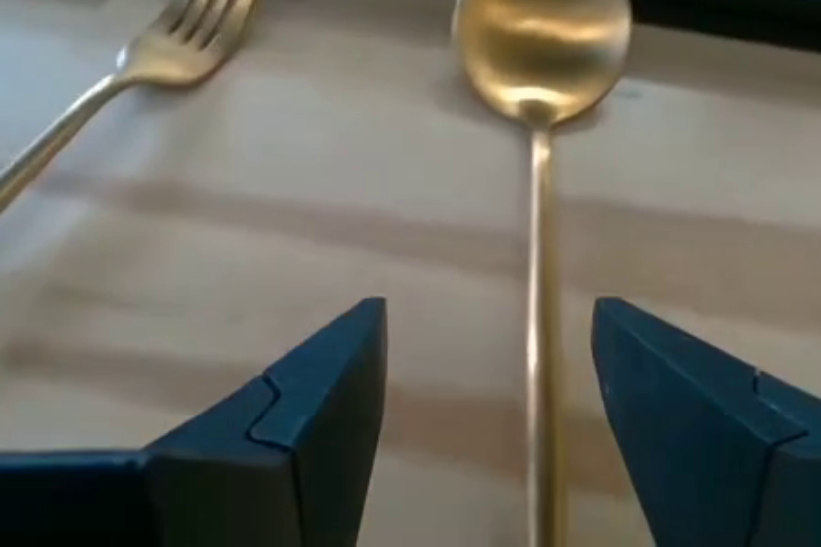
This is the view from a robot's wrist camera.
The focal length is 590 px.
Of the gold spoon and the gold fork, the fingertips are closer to the gold spoon.
